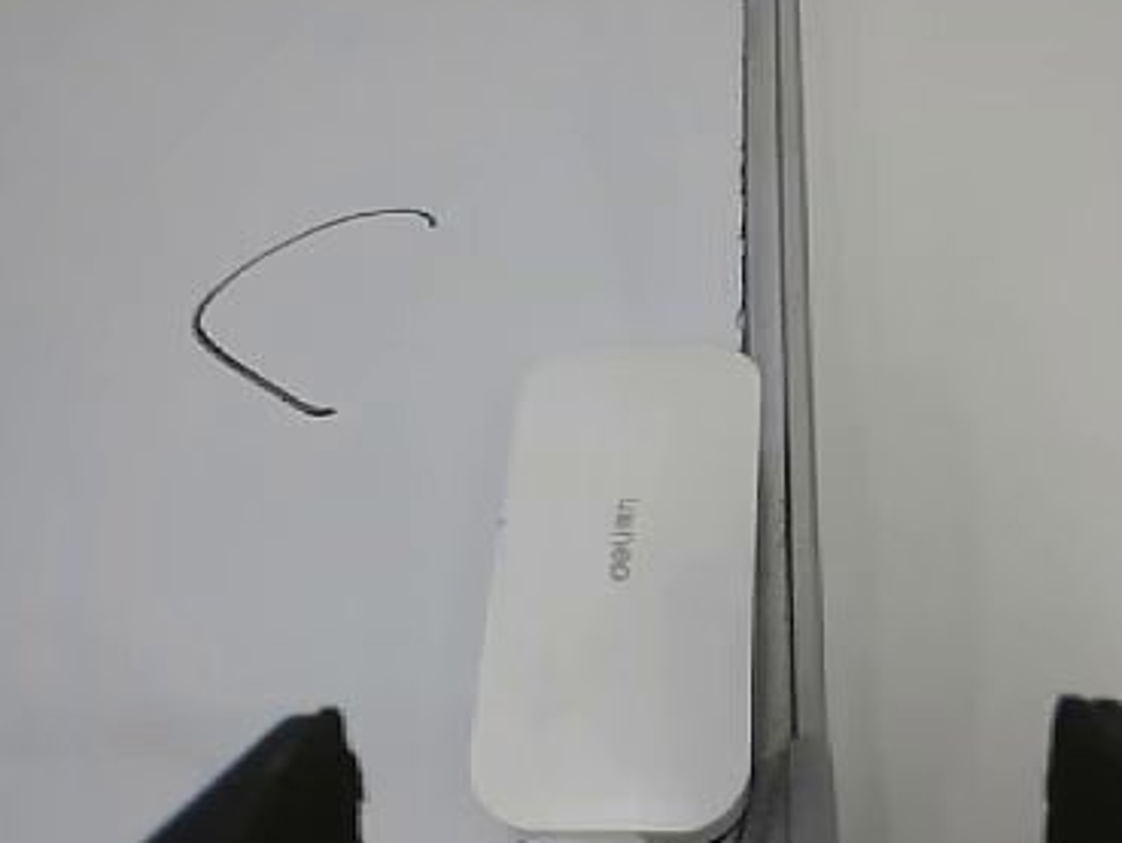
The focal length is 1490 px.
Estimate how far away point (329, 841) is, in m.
0.110
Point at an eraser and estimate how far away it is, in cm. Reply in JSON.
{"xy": [615, 598], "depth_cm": 34.8}
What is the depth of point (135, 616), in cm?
38.1
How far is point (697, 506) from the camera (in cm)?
36.1
